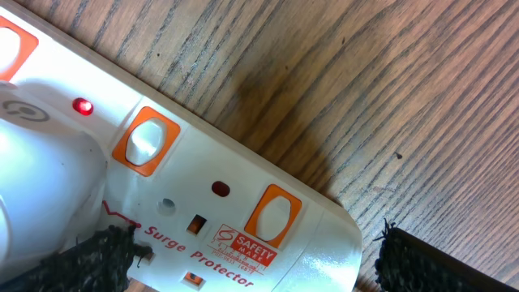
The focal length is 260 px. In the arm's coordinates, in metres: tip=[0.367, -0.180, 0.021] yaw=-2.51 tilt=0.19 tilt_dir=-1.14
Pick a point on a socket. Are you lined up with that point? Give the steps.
Socket: at (242, 195)
Going straight down, the gripper lands at: (256, 231)
Error right in the picture ≈ -0.005 m
Error up in the picture ≈ 0.014 m
Picture right, in the arm's axes = (cos(yaw), sin(yaw)) = (cos(-2.51), sin(-2.51)) = (-0.807, -0.590)
Picture up, in the arm's axes = (-sin(yaw), cos(yaw)) = (0.590, -0.807)
Move = error right × picture right + error up × picture up = -0.005 × (-0.807, -0.590) + 0.014 × (0.590, -0.807) = (0.012, -0.008) m
Target = tip + move = (0.367, -0.180) + (0.012, -0.008) = (0.379, -0.188) m
Length of the move = √(0.012² + (-0.008)²) = 0.014 m
Lined up (within 0.02 m)? 0.014 < 0.02, so yes
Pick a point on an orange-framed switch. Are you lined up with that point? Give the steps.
Orange-framed switch: at (146, 139)
Going straight down, the gripper lands at: (256, 231)
Error right in the picture ≈ -0.040 m
Error up in the picture ≈ 0.035 m
Picture right, in the arm's axes = (cos(yaw), sin(yaw)) = (cos(-2.51), sin(-2.51)) = (-0.807, -0.590)
Picture up, in the arm's axes = (-sin(yaw), cos(yaw)) = (0.590, -0.807)
Move = error right × picture right + error up × picture up = -0.040 × (-0.807, -0.590) + 0.035 × (0.590, -0.807) = (0.053, -0.005) m
Target = tip + move = (0.367, -0.180) + (0.053, -0.005) = (0.420, -0.185) m
Length of the move = √(0.053² + (-0.005)²) = 0.053 m
Lined up (within 0.02 m)? 0.053 ≥ 0.02, so no
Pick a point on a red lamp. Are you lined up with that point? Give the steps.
Red lamp: at (83, 105)
Going straight down, the gripper lands at: (256, 231)
Error right in the picture ≈ -0.060 m
Error up in the picture ≈ 0.047 m
Picture right, in the arm's axes = (cos(yaw), sin(yaw)) = (cos(-2.51), sin(-2.51)) = (-0.807, -0.590)
Picture up, in the arm's axes = (-sin(yaw), cos(yaw)) = (0.590, -0.807)
Move = error right × picture right + error up × picture up = -0.060 × (-0.807, -0.590) + 0.047 × (0.590, -0.807) = (0.076, -0.003) m
Target = tip + move = (0.367, -0.180) + (0.076, -0.003) = (0.443, -0.183) m
Length of the move = √(0.076² + (-0.003)²) = 0.076 m
Lined up (within 0.02 m)? 0.076 ≥ 0.02, so no
